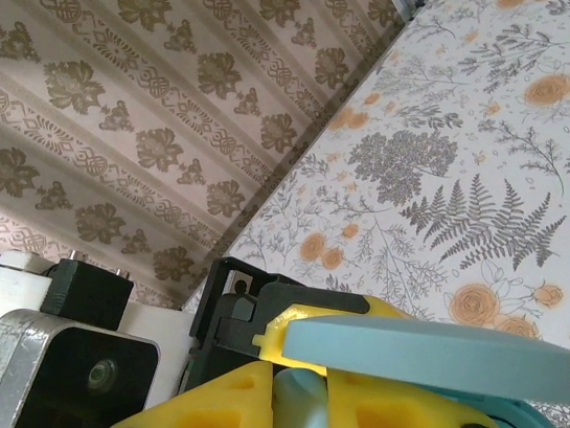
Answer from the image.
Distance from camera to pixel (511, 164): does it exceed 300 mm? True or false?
true
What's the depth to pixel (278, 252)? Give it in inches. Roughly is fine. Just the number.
22
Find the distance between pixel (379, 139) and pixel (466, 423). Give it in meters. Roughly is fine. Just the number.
0.51
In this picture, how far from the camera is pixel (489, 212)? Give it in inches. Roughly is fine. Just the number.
15
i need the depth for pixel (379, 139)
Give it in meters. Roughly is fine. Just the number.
0.54
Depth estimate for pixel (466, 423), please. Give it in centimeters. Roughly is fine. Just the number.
6
